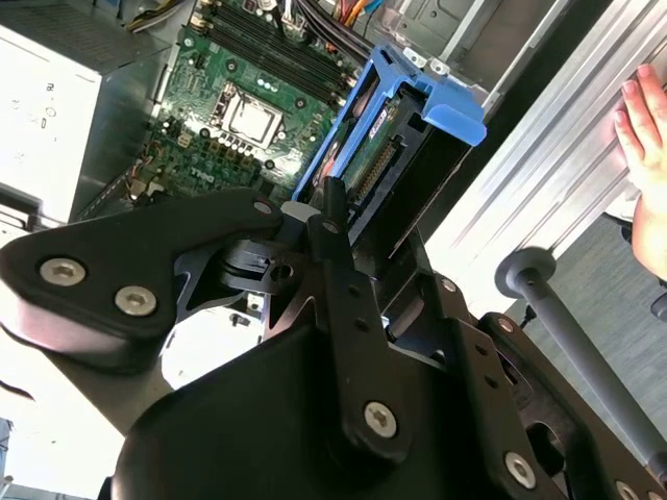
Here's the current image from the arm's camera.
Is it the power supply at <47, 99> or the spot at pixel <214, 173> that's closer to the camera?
The power supply at <47, 99>

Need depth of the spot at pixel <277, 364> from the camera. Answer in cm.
7.4 centimeters

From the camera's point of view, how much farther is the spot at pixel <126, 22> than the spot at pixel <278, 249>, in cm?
26.9 centimeters

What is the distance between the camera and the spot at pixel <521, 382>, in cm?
10.4 centimeters

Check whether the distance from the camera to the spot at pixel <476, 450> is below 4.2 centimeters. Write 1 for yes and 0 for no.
0

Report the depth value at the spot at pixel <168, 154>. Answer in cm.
44.4 centimeters

